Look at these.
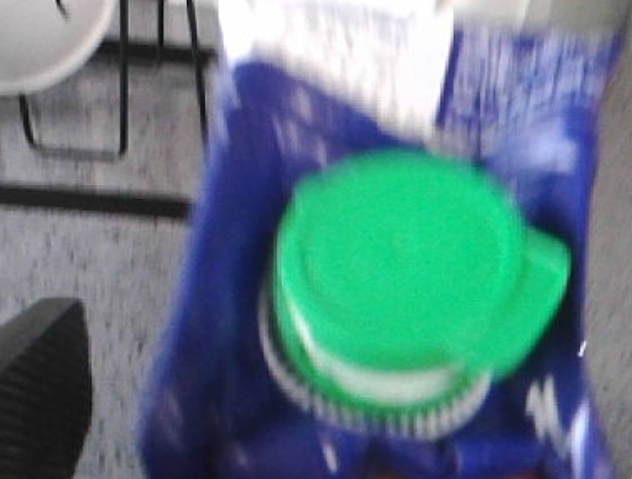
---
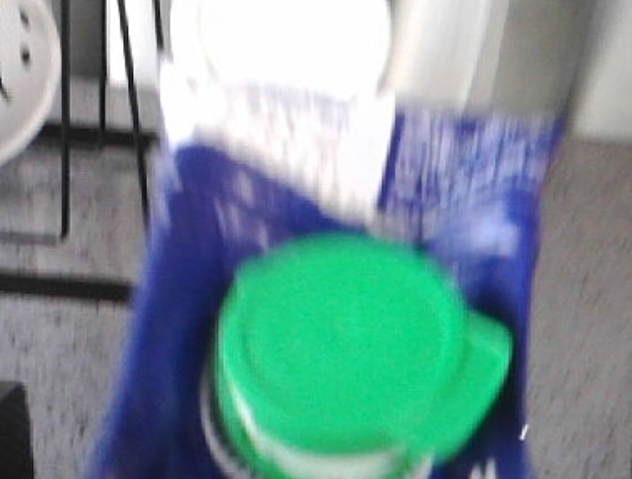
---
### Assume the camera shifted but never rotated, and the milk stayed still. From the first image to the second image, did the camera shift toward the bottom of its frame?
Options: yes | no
no

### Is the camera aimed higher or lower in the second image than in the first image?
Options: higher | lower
higher

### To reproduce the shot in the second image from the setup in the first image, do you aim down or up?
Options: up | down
up

